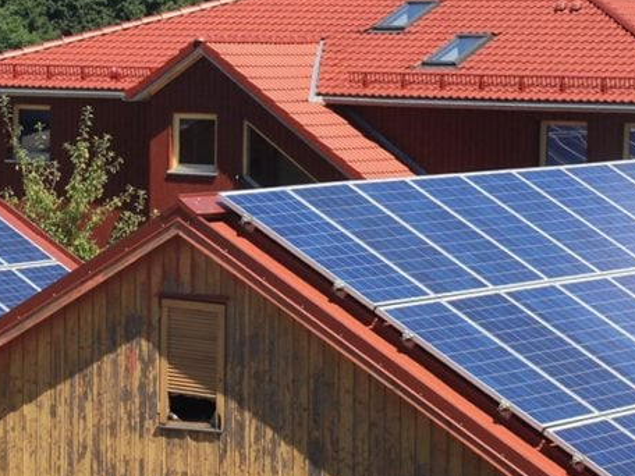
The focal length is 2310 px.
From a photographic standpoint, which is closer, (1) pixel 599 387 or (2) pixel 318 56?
(1) pixel 599 387

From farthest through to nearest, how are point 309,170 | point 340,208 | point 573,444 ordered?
point 309,170 > point 340,208 > point 573,444

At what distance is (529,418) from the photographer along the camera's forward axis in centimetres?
1941

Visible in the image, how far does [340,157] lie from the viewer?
4761cm

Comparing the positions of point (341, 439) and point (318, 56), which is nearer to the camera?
point (341, 439)

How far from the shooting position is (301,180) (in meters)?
48.6

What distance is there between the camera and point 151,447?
70.9 ft

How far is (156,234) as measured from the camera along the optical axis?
21.2 meters

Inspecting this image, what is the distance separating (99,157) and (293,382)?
25111 millimetres

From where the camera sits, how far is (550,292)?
22.1 metres

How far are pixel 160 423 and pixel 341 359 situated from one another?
2127 millimetres

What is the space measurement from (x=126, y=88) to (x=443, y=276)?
31.6 metres

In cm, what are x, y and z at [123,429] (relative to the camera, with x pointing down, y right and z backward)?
(181, -183, -2175)

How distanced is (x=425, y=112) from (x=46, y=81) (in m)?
9.84

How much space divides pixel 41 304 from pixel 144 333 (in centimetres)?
109

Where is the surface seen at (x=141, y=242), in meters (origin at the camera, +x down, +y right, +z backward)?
(0.05, -1.63, -21.31)

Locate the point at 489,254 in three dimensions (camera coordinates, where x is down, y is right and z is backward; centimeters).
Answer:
(16, 168, -2262)

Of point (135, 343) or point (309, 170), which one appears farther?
point (309, 170)

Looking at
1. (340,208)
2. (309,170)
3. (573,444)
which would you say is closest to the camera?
(573,444)

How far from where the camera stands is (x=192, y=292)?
21.1 meters

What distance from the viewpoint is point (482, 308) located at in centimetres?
2131

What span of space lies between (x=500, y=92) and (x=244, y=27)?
9733 mm

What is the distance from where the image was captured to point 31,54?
5701 centimetres
